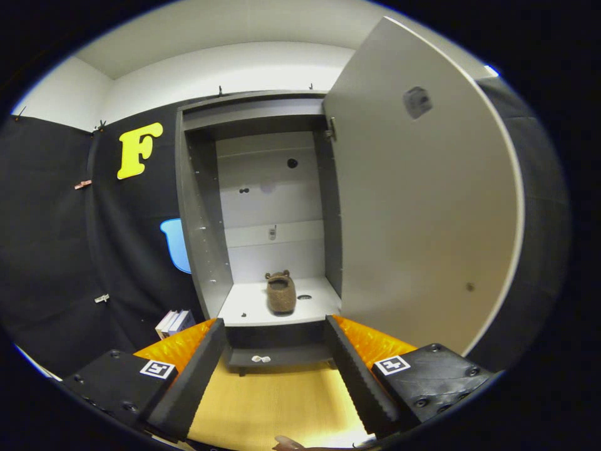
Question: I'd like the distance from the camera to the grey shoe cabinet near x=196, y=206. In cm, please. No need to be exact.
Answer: 46 cm

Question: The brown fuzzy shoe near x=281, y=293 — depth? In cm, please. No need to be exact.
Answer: 51 cm

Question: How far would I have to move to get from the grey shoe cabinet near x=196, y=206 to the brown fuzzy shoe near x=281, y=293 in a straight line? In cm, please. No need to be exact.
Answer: 34 cm

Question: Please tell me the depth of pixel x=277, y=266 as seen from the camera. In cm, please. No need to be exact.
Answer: 72 cm

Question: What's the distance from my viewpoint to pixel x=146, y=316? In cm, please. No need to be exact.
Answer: 78 cm

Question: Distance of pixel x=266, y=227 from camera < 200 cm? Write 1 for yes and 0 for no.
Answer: 1

